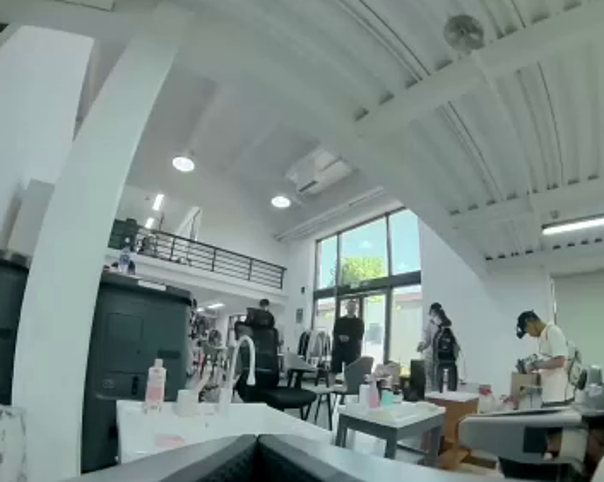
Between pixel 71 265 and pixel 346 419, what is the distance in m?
1.50

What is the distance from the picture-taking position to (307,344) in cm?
600.7

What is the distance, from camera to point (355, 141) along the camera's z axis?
2025mm

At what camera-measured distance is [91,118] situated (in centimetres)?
77.8

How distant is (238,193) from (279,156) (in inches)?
67.74

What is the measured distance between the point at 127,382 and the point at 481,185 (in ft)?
11.19

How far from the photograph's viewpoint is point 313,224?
7281 millimetres

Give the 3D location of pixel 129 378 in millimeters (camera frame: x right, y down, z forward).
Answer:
(-712, 543, 806)

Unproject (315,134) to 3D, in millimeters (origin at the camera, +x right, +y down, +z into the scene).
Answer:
(112, -792, 1958)

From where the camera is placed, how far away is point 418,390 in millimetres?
3590

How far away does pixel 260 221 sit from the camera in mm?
7688

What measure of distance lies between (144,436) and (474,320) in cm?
517.3

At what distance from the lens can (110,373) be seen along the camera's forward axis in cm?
76.0

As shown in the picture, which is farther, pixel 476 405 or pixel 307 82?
pixel 476 405

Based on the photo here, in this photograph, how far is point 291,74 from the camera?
5.515 ft

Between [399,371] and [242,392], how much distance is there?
403.9 cm

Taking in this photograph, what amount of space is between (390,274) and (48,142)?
6.18 metres

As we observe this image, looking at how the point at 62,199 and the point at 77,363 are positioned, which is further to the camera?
the point at 62,199

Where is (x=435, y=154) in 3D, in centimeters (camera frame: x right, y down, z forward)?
(121.1, -81.9, 235.5)

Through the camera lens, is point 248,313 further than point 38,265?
Yes

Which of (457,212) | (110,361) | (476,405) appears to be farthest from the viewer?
(457,212)

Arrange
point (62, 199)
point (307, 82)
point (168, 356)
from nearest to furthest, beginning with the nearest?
point (62, 199) → point (168, 356) → point (307, 82)

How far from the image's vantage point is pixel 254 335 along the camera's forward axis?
2.06 metres
